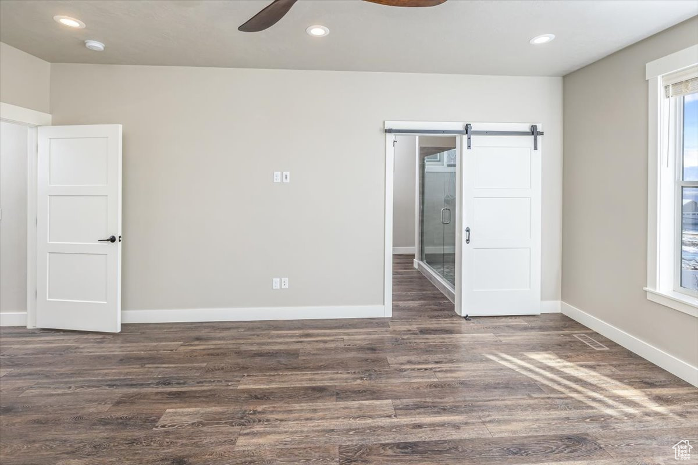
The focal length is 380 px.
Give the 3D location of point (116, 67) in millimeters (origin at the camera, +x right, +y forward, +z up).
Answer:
(-2327, 3775, 1651)

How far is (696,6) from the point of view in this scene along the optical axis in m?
2.49

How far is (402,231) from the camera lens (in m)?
8.56

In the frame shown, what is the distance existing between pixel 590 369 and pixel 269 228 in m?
3.09

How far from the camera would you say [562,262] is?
422cm

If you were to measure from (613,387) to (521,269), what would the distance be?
173cm

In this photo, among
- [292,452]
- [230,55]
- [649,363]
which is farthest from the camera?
[230,55]

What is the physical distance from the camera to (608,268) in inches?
139

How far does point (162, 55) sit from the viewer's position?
350 cm

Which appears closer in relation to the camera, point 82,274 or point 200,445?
point 200,445

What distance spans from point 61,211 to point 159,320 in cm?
141

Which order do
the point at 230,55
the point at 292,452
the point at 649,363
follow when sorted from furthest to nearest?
the point at 230,55, the point at 649,363, the point at 292,452

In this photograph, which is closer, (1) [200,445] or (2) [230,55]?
(1) [200,445]

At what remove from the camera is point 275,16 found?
6.57 ft

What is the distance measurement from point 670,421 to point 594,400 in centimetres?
37

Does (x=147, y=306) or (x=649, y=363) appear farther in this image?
(x=147, y=306)

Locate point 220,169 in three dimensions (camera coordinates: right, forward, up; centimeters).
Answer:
(-133, 390, 65)

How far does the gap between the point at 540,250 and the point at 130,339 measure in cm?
427

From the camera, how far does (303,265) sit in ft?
13.2

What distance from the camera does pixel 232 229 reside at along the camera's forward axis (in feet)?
13.0

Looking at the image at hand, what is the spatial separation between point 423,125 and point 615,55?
5.82 feet

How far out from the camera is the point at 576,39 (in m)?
3.09

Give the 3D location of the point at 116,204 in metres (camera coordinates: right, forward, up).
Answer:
(-2.21, 3.59, 0.26)
